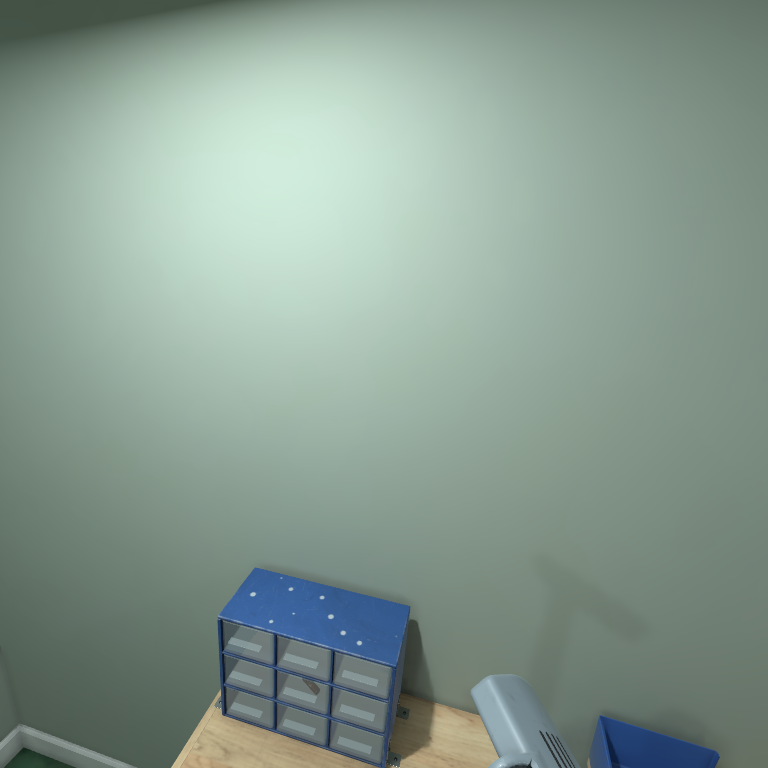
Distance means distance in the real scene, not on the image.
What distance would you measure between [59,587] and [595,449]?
1.57 m

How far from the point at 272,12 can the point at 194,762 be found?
4.884ft

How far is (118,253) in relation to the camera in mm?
951

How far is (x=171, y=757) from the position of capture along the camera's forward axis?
56.42 inches

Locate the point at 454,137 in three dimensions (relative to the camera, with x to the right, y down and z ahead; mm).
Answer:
(120, -421, 734)

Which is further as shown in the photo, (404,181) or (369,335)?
(369,335)

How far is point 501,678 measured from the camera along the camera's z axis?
1.405 feet

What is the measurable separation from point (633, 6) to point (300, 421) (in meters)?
0.91

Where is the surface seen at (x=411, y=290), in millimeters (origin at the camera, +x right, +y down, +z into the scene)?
(53, -179, 823)

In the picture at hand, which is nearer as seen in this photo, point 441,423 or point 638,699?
point 441,423

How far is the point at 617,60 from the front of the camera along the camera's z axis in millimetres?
654

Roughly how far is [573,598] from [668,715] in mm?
349

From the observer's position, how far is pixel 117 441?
110.4cm

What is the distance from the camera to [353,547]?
40.20 inches

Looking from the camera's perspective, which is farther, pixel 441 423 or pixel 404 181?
pixel 441 423

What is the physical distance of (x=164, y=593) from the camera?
1220mm

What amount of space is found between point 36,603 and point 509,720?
162.2cm

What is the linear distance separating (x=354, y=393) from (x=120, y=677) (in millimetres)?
1295

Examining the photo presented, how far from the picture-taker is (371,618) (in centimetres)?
95.8

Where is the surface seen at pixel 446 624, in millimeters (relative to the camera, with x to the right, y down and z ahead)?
(148, 570, 1019)

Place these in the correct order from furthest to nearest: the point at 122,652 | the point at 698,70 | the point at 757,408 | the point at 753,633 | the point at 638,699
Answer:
the point at 122,652 > the point at 638,699 > the point at 753,633 > the point at 757,408 > the point at 698,70

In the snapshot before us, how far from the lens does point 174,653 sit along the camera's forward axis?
1282mm

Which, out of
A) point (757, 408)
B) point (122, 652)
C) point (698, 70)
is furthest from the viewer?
point (122, 652)
